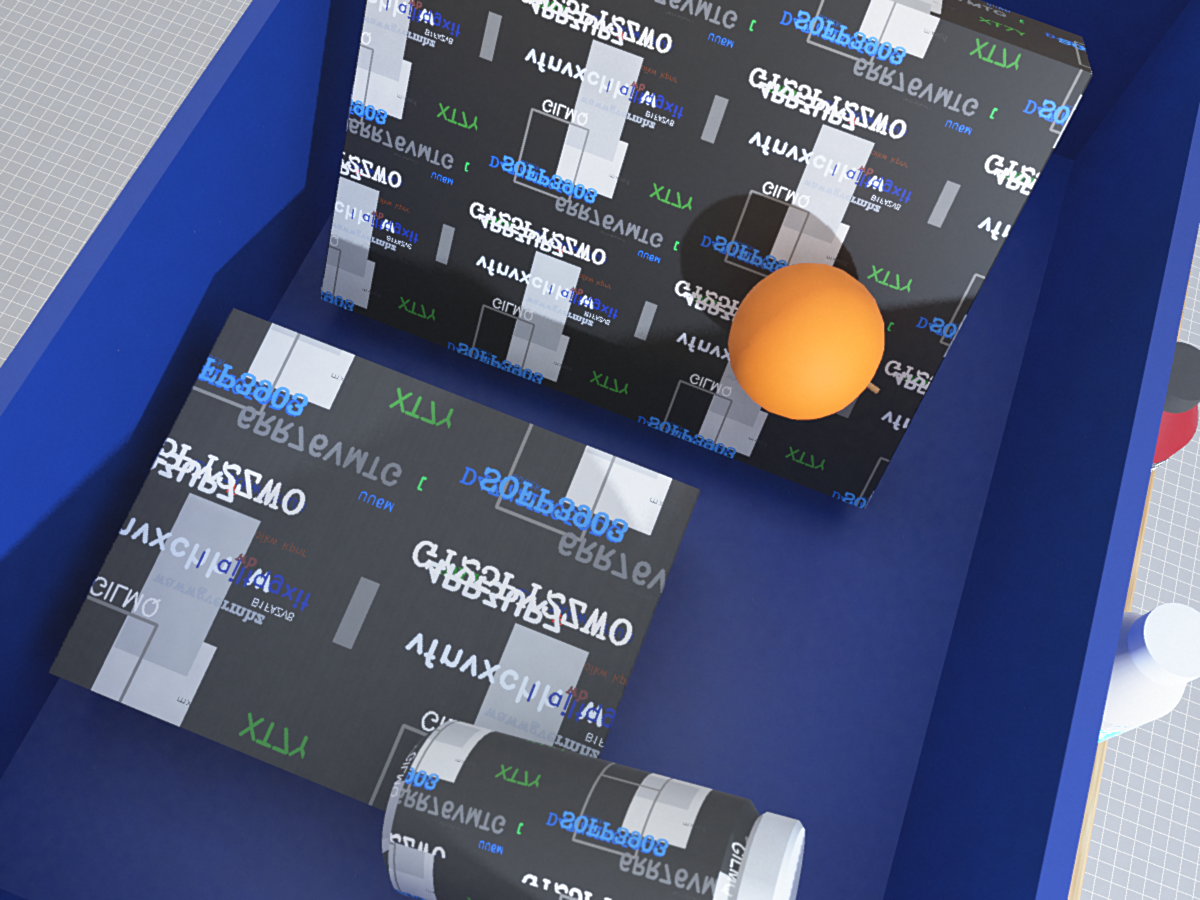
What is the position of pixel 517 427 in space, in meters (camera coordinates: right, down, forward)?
(-0.035, -0.010, 0.526)

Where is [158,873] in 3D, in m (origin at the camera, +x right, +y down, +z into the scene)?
(-0.188, 0.181, 0.522)

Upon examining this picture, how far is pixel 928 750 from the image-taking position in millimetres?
566

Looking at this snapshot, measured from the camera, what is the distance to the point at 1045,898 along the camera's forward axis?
39.1 centimetres

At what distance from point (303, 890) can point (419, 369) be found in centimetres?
25.7

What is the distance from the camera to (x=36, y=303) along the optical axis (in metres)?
1.437

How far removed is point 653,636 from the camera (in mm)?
587

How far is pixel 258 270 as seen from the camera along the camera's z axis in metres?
0.596

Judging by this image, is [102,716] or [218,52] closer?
[218,52]

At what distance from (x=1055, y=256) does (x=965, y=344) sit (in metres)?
0.077

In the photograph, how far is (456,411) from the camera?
527mm

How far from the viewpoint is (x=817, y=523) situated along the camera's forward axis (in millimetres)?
620

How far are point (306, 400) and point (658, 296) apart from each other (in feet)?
0.541

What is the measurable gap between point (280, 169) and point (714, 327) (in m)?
0.217

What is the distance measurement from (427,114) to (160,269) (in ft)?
0.445

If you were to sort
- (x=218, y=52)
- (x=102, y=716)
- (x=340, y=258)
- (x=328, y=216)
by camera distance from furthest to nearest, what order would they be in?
(x=328, y=216) > (x=340, y=258) > (x=102, y=716) > (x=218, y=52)

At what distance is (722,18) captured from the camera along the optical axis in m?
0.490

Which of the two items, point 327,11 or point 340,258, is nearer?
point 327,11

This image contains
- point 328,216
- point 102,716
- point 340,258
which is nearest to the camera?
point 102,716

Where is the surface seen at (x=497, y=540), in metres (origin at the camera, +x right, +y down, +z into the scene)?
(-0.043, 0.038, 0.513)

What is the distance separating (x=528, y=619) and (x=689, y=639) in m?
0.112

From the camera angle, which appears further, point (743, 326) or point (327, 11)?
point (327, 11)

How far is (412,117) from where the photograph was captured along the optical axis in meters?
0.547
